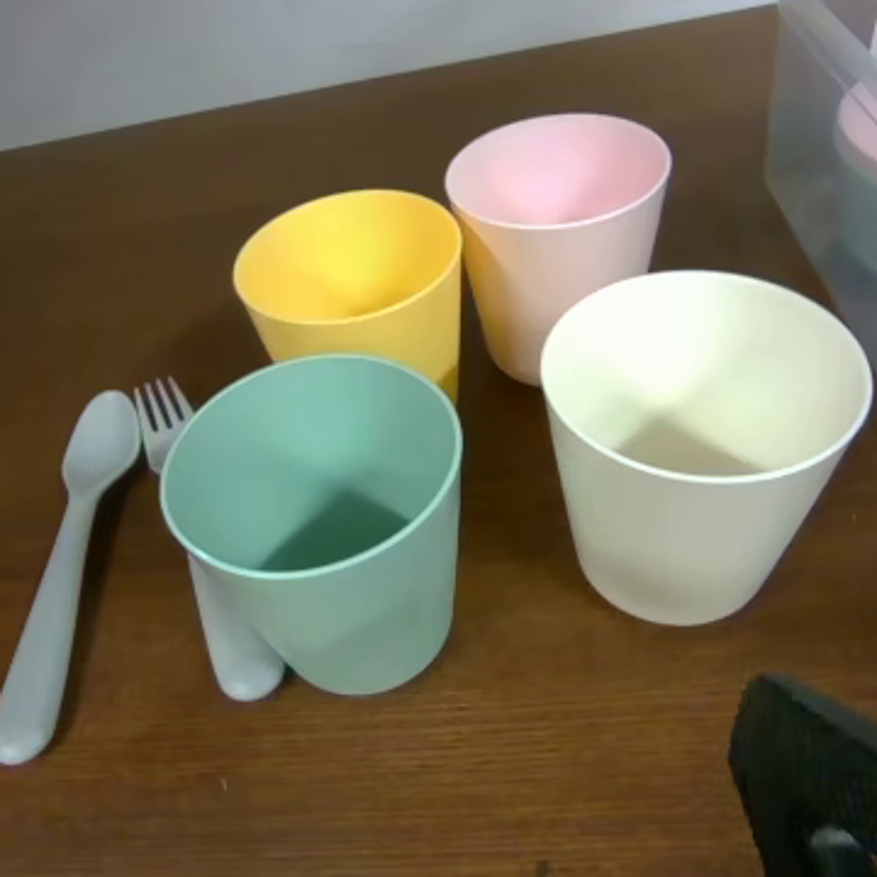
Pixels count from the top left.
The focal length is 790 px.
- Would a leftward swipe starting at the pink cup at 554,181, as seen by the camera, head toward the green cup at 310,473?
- Yes
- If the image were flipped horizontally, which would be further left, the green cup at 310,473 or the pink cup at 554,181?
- The pink cup
